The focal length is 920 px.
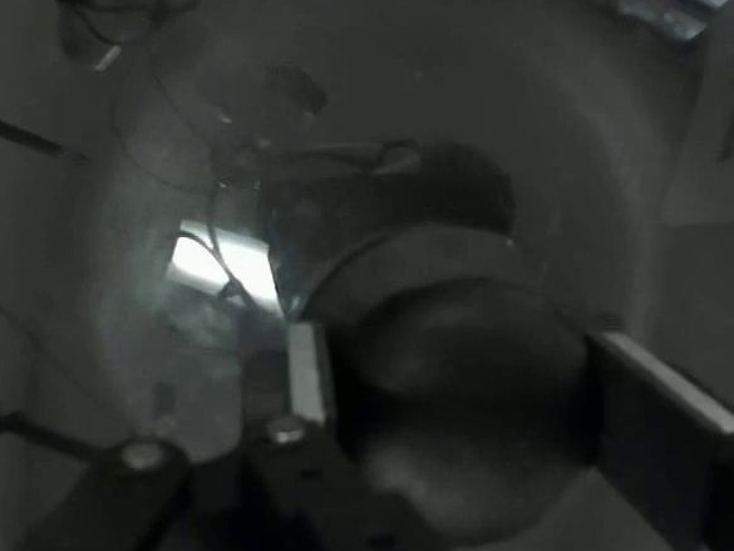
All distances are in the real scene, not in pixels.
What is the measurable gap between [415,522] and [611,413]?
0.217ft

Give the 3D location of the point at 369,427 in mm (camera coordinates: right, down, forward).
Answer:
(0, 24, 146)

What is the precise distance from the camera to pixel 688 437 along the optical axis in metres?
0.133

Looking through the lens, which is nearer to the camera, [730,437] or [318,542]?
[318,542]

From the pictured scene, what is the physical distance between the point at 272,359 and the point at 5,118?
84 millimetres

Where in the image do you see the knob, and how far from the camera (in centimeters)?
(469,427), 14.6 centimeters

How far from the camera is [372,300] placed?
6.05 inches

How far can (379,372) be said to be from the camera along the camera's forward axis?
0.479 feet

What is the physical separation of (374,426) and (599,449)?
4.2 centimetres

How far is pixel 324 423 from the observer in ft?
0.429

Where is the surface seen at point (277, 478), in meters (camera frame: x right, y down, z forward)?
(-0.011, 0.026, 0.115)

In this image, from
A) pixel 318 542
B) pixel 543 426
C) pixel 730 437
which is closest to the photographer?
pixel 318 542

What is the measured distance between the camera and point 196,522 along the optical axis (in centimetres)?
11.4

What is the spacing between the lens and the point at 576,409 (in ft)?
0.501

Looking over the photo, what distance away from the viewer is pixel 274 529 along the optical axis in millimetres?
114

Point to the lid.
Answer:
(407, 202)

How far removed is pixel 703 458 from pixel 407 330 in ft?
0.150

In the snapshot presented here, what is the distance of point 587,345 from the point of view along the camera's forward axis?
166 mm
